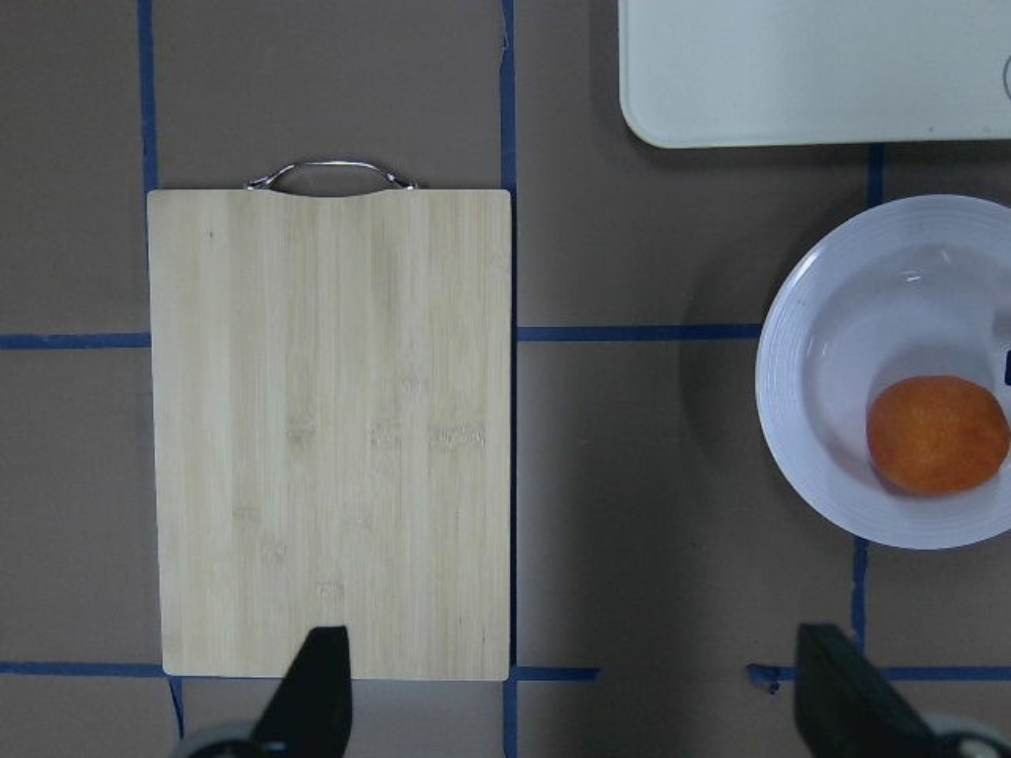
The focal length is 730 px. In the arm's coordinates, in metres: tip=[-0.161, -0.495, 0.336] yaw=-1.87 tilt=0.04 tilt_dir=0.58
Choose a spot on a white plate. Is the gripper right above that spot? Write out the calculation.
White plate: at (901, 296)
Going straight down, the gripper lands at: (544, 425)
Error right in the image ≈ 0.234 m
Error up in the image ≈ 0.087 m
Image right, in the arm's axes = (cos(yaw), sin(yaw)) = (cos(-1.87), sin(-1.87)) = (-0.295, -0.956)
Image up, in the arm's axes = (-sin(yaw), cos(yaw)) = (0.956, -0.295)
Move = error right * image right + error up * image up = 0.234 * (-0.295, -0.956) + 0.087 * (0.956, -0.295) = (0.014, -0.249) m
Target = tip + move = (-0.161, -0.495) + (0.014, -0.249) = (-0.147, -0.744) m
Length of the move = sqrt(0.014^2 + (-0.249)^2) = 0.249 m
Lined up (within 0.02 m)? 0.249 >= 0.02, so no
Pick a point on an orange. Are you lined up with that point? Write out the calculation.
Orange: at (939, 435)
Going straight down, the gripper lands at: (544, 425)
Error right in the image ≈ 0.229 m
Error up in the image ≈ 0.003 m
Image right, in the arm's axes = (cos(yaw), sin(yaw)) = (cos(-1.87), sin(-1.87)) = (-0.295, -0.956)
Image up, in the arm's axes = (-sin(yaw), cos(yaw)) = (0.956, -0.295)
Move = error right * image right + error up * image up = 0.229 * (-0.295, -0.956) + 0.003 * (0.956, -0.295) = (-0.065, -0.220) m
Target = tip + move = (-0.161, -0.495) + (-0.065, -0.220) = (-0.226, -0.715) m
Length of the move = sqrt((-0.065)^2 + (-0.220)^2) = 0.229 m
Lined up (within 0.02 m)? 0.229 >= 0.02, so no
